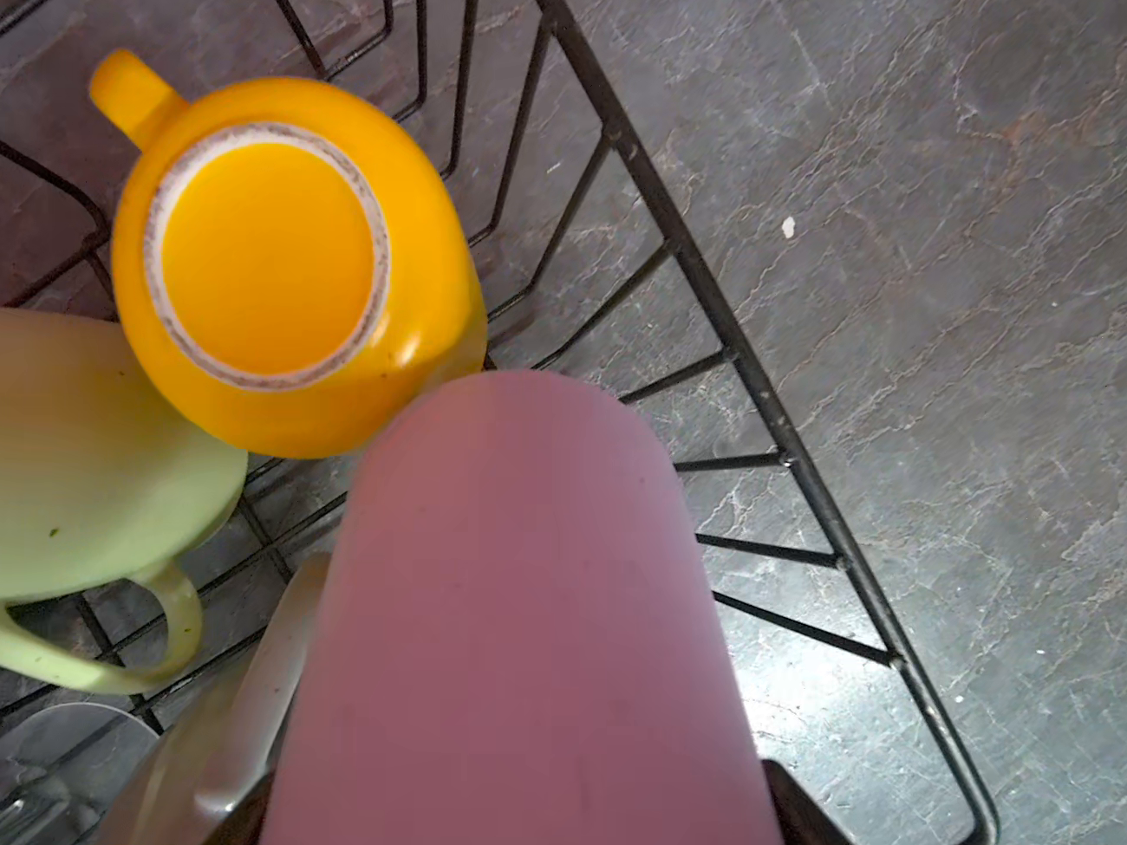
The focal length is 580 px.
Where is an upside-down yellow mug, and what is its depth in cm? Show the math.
Position in the image: (277, 254)
Edges: (112, 267), (461, 226)
Span in pixels = √((461 - 112)² + (267 - 226)²) = 351 px
Real span ≈ 7.6 cm
Depth = focal length · real span / span in pixels = 580 · 7.6 / 351 = 12.6 cm
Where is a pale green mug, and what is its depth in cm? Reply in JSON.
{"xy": [53, 456], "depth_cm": 14.0}
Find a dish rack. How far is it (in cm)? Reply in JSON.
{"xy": [773, 417], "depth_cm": 12.8}
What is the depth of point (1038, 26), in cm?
23.0
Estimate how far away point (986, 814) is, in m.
0.135
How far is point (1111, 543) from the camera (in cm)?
24.5
